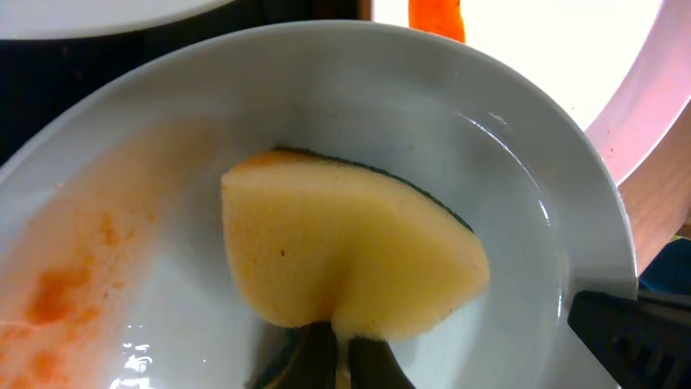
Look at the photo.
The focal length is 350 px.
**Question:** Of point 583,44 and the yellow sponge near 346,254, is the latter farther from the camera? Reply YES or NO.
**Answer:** NO.

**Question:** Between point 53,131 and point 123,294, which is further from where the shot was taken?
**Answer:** Of point 123,294 and point 53,131, the one with the larger depth is point 123,294.

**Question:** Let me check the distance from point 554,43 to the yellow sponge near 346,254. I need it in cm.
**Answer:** The distance from point 554,43 to the yellow sponge near 346,254 is 15 cm.

